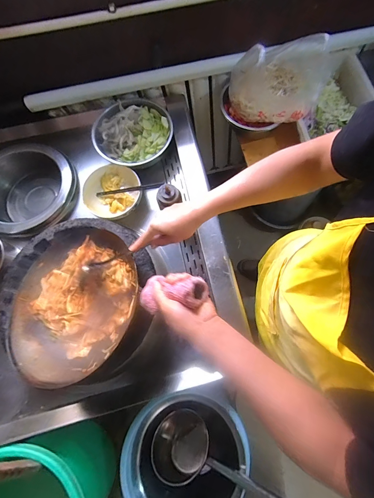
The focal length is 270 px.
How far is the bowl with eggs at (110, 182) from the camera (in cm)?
80.8
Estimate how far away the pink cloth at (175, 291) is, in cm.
47.7
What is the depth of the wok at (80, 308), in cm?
65.3
